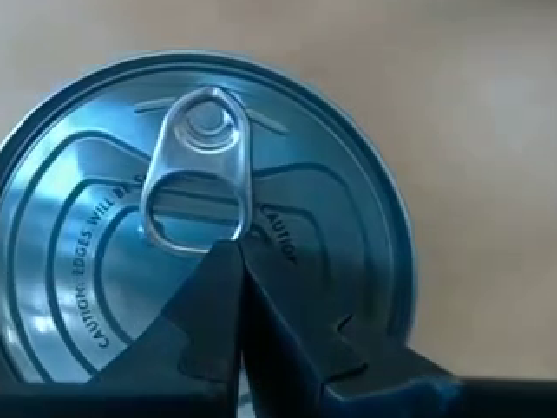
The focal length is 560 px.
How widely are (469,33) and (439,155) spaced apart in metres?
0.026

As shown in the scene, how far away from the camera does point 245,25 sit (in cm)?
11.8

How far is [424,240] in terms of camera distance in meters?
0.130

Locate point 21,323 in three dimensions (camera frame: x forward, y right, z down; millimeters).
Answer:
(114, -54, 24)

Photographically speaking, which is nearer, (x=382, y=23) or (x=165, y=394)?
(x=165, y=394)

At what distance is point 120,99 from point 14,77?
0.029 metres

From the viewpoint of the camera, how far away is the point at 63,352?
115 millimetres

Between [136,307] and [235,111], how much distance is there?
4.5 cm

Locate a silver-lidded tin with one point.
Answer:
[186,266]

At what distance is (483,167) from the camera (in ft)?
0.419

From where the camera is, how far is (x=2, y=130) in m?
0.119

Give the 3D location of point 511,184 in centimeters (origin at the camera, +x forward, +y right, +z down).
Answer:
(12.9, 4.9, -0.5)

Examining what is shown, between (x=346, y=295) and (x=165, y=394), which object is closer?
(x=165, y=394)

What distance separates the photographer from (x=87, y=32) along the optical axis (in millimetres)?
116

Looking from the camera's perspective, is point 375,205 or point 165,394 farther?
point 375,205

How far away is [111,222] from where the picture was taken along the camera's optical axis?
11.1cm

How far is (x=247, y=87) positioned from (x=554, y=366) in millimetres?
93

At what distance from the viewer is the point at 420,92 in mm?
124
